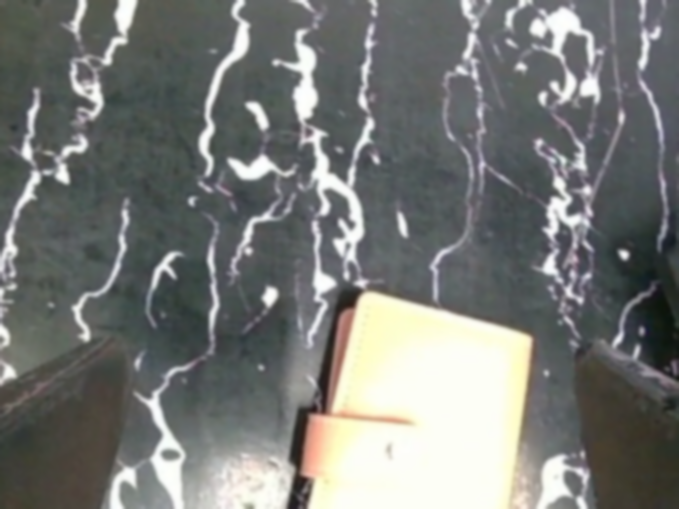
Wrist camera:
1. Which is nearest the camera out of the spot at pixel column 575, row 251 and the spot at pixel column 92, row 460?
the spot at pixel column 92, row 460
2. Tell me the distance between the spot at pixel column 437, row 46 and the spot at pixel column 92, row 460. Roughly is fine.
234 mm
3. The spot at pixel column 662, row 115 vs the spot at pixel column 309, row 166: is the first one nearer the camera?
no
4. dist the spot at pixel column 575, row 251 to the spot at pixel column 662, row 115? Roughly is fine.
79 mm
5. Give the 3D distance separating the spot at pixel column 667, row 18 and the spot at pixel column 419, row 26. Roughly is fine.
125 mm
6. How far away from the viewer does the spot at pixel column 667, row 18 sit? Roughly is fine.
348 mm
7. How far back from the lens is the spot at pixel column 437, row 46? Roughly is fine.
314 mm
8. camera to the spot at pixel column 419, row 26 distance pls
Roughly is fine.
312 mm
